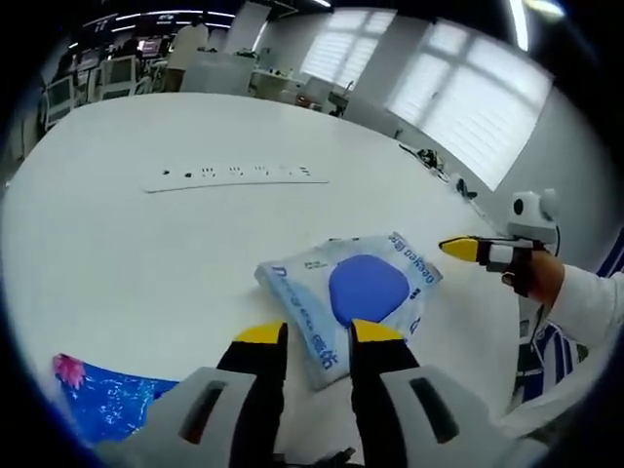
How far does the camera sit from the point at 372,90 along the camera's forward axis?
2297mm

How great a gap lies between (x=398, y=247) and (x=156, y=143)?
0.421m

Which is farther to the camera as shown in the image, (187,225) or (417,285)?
(417,285)

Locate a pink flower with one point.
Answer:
(69, 370)

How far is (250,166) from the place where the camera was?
0.976 ft

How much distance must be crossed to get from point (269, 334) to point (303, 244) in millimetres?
153

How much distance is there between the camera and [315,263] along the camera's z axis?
19.5 cm

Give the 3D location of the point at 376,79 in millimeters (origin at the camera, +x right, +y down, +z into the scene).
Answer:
(821, -2131, 2204)

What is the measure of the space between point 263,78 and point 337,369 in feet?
10.992

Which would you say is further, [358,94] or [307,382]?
[358,94]

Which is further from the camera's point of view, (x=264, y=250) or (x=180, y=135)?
(x=180, y=135)

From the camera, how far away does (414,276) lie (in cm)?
23.8

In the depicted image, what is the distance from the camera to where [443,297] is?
0.264m

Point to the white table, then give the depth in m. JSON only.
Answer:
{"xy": [147, 244], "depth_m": 0.143}

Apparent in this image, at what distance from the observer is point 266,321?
0.151 meters

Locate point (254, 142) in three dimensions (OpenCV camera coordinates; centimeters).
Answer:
(-12.4, -17.6, 36.4)

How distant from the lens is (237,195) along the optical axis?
0.240 metres

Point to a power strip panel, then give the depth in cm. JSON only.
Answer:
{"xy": [234, 176], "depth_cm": 26.3}

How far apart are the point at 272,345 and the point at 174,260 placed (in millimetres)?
134

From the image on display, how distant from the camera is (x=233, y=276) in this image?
0.546ft

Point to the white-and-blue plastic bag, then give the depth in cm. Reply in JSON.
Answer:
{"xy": [354, 290], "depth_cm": 19.0}
